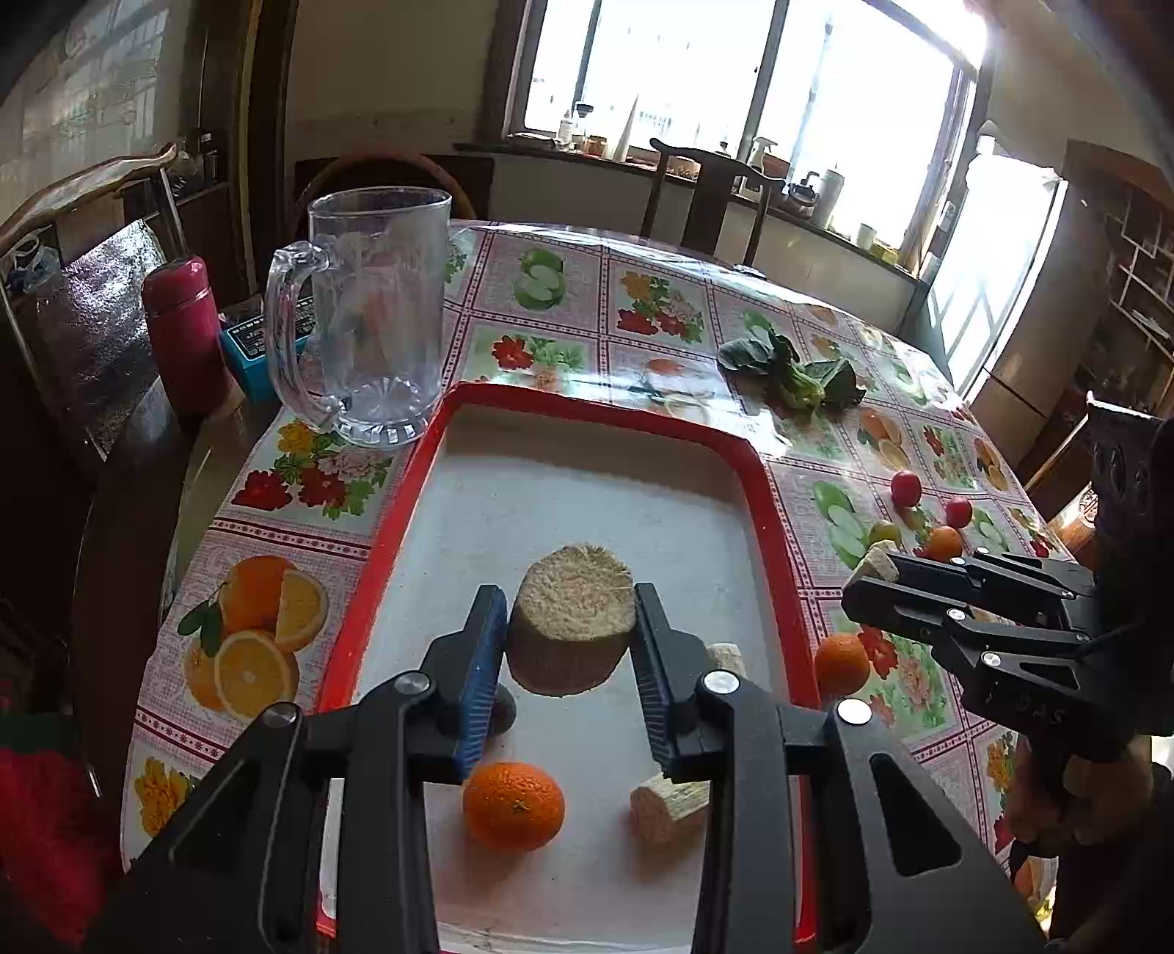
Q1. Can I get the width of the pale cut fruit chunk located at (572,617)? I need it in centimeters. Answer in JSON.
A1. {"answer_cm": 2.9}

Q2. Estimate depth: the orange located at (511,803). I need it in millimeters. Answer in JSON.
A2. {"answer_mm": 121}

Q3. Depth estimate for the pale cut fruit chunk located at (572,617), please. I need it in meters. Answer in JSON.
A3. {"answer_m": 0.104}

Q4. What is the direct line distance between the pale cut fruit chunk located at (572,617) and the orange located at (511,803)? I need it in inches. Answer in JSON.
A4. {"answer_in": 3.1}

